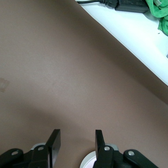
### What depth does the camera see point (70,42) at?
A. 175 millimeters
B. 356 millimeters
B

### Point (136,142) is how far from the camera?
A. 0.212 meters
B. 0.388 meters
B

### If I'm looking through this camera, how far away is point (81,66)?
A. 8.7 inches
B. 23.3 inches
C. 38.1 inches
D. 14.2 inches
D

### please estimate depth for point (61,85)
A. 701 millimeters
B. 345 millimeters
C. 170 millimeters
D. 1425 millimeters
B

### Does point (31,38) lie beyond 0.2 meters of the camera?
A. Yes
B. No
A

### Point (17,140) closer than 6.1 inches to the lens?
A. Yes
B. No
B

